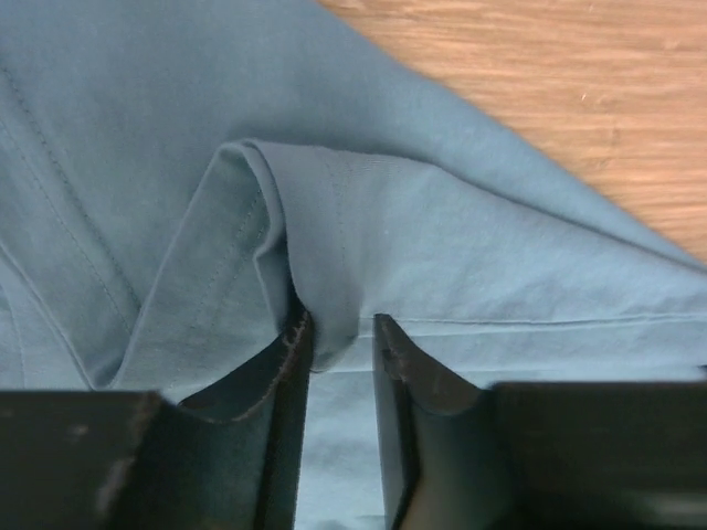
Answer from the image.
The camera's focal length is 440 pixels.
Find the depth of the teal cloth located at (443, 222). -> about 6.2 inches
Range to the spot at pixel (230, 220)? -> about 5.4 inches
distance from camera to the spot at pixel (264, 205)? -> about 5.4 inches
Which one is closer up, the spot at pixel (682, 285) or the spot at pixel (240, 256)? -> the spot at pixel (240, 256)
